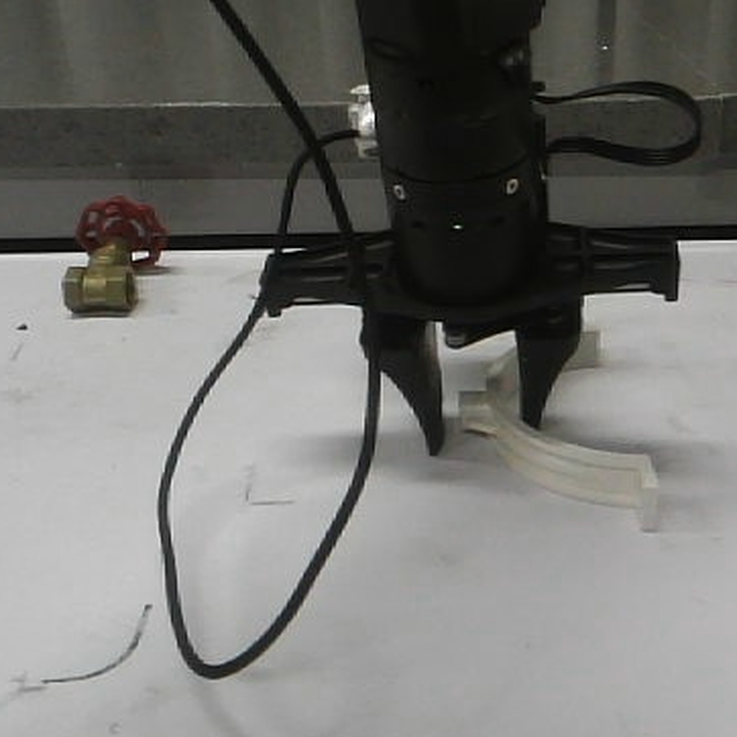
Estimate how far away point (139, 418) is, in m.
0.465
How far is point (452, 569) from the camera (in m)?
0.366
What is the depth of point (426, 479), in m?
0.418
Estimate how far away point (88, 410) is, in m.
0.473
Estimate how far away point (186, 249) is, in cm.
66.0
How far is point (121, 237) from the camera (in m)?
0.597
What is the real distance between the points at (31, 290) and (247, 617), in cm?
34.8
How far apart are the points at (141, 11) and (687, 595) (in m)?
1.133
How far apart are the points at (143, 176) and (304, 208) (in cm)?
10.4
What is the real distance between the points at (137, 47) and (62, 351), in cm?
84.4
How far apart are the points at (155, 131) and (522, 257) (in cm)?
34.1
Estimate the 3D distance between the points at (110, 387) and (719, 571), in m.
0.304
